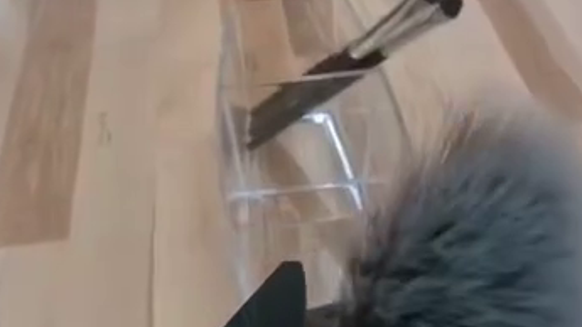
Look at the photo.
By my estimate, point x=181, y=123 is 32 centimetres from the camera.
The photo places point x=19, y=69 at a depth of 35 centimetres.
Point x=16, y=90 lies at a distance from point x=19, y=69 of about 2 centimetres.
